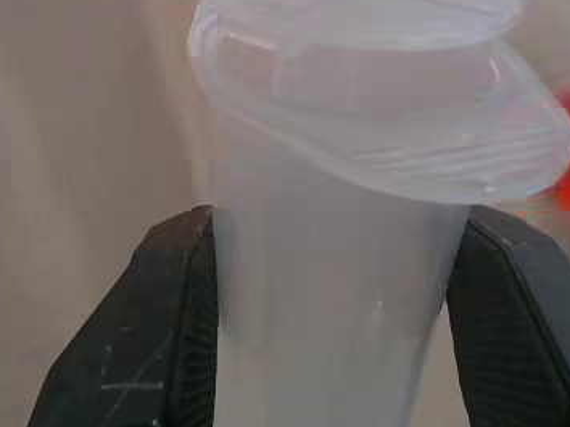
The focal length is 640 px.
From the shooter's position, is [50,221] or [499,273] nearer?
[499,273]

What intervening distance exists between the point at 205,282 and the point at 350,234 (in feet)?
0.062

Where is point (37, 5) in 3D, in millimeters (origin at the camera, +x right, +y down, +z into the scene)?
(-54, -46, 139)

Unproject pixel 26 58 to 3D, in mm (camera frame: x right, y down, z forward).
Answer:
(-55, -33, 136)

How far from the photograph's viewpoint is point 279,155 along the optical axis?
76mm

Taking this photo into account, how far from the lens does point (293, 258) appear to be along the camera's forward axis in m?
0.083

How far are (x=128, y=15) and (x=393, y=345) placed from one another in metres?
0.107

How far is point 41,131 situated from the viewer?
0.137m

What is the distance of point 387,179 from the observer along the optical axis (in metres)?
0.076

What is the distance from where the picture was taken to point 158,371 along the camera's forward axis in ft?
0.207

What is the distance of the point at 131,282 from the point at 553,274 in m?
0.047

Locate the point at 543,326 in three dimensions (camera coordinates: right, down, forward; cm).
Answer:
(2.6, 1.1, 6.6)

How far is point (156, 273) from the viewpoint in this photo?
7.4cm

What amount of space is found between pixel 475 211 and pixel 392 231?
1.3 cm

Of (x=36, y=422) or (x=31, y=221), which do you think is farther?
(x=31, y=221)

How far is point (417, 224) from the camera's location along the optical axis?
0.080 m

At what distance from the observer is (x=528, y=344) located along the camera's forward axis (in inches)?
2.63

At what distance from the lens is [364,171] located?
2.98 inches

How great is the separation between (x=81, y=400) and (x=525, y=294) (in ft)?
0.153
